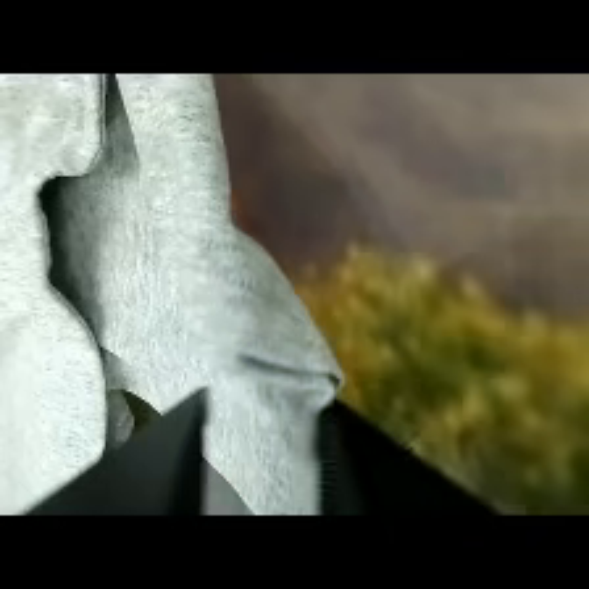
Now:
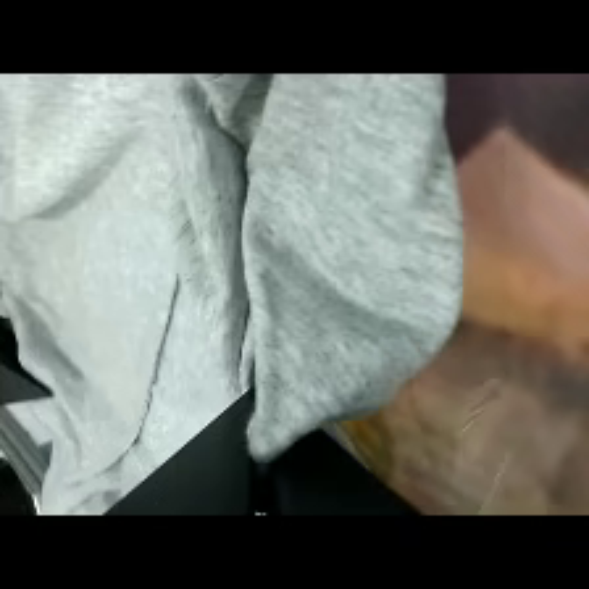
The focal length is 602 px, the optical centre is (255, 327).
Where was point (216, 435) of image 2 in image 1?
on the gripper
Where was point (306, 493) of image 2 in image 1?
on the gripper
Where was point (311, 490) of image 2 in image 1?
on the gripper
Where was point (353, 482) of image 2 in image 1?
on the gripper
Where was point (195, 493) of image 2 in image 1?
on the gripper
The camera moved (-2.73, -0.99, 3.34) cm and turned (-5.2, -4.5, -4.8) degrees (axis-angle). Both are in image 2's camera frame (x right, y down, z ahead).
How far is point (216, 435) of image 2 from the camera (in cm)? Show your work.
In image 1: it moves with the camera, so can't triangulate
Depth ~ 13.4 cm
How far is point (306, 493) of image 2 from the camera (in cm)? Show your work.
In image 1: it moves with the camera, so can't triangulate
Depth ~ 11.0 cm
